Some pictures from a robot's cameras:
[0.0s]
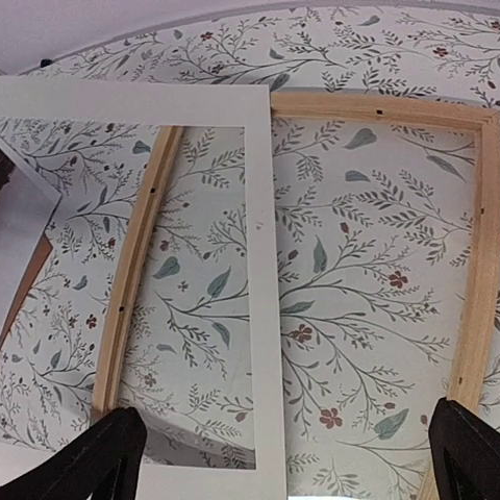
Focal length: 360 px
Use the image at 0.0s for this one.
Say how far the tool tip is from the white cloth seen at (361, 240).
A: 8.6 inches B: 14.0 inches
A
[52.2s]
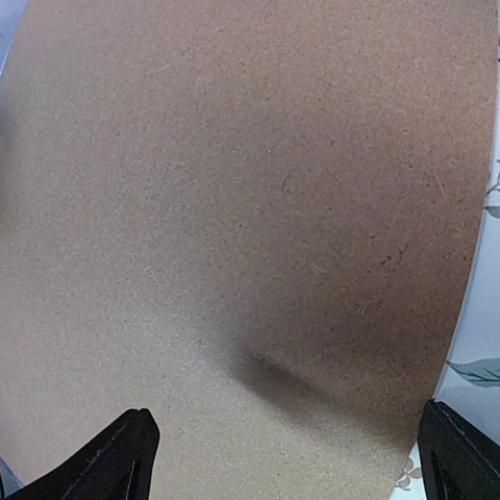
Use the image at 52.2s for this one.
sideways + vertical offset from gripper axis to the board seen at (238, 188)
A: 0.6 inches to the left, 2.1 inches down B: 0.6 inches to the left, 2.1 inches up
B
